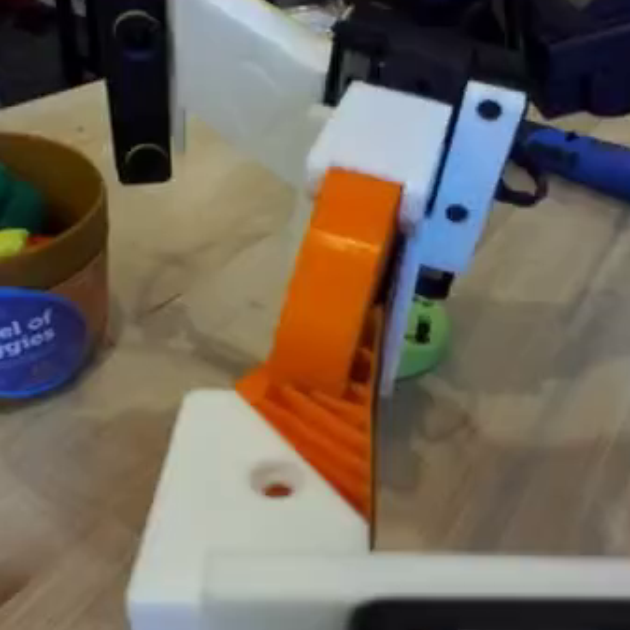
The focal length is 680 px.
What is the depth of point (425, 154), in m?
0.174
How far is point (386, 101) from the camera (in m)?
0.195
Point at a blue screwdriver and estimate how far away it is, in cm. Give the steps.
Position in the image: (629, 174)
Edge pixels: (604, 193), (616, 144)
Apparent span = √((616 - 604)² + (193 - 144)²) = 50 px
Physical span ≈ 4.6 cm
Distance = focal length · physical span / apparent span = 680 · 4.6 / 50 = 62.6 cm
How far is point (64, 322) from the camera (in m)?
0.338
